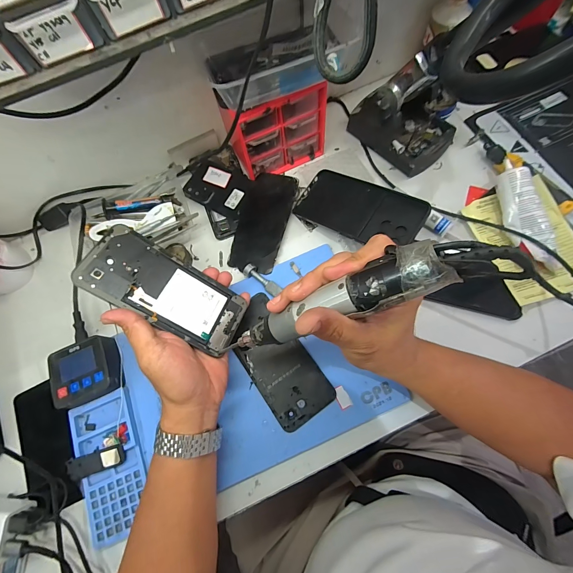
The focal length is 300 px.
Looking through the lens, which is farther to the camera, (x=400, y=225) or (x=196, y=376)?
(x=400, y=225)

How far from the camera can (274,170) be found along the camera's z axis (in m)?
0.465

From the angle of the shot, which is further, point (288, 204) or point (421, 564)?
point (288, 204)

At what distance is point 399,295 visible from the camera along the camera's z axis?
19.6 centimetres

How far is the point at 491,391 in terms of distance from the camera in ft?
0.949

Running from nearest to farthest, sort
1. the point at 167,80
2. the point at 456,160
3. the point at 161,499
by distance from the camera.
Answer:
the point at 161,499, the point at 167,80, the point at 456,160

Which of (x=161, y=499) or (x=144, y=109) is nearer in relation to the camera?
(x=161, y=499)

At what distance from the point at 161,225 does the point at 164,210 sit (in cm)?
2.2

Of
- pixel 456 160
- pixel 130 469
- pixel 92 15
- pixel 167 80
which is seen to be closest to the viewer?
pixel 92 15

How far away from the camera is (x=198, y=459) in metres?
0.289

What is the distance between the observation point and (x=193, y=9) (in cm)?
23.6

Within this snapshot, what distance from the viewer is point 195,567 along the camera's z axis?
0.274m

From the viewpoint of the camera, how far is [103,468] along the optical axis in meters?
0.338

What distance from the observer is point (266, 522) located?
459 millimetres

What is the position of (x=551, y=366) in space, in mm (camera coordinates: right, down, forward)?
(931, 282, 1051)

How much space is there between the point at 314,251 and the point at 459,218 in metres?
0.203

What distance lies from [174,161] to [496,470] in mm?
679

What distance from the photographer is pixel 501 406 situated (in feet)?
0.944

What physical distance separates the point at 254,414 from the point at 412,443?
293 millimetres

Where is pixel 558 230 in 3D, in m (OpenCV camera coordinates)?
(0.350, -0.072, 0.385)

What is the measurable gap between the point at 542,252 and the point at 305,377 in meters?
0.315

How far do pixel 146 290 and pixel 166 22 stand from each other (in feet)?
0.748

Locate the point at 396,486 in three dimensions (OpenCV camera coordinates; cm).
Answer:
(15.3, 27.8, 41.6)
